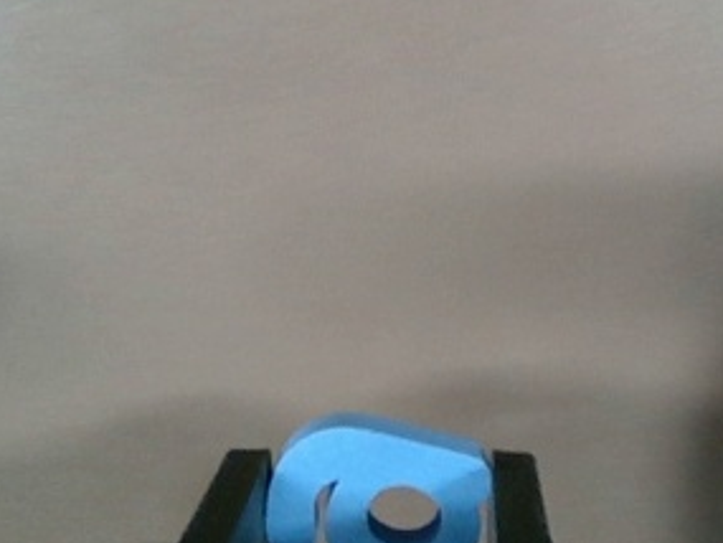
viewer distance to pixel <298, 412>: 22 cm
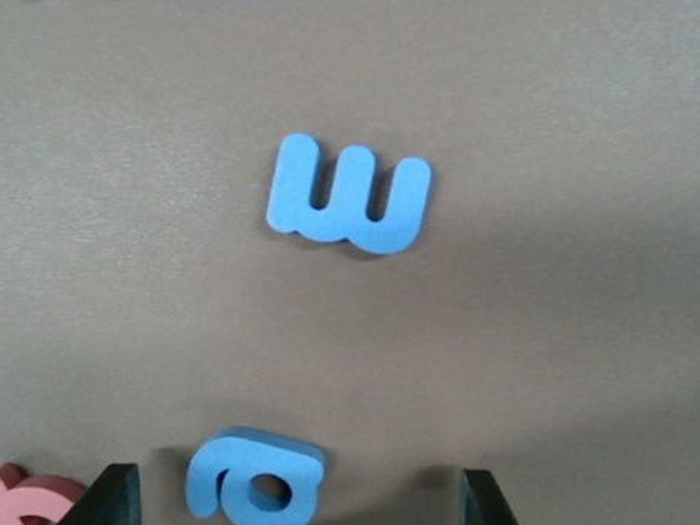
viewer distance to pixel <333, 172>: 15 cm
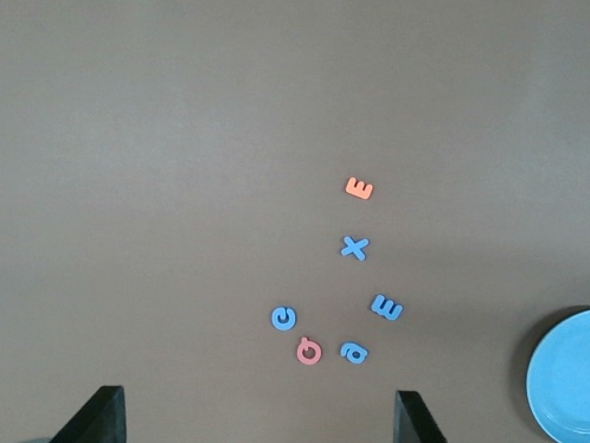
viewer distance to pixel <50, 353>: 64 cm
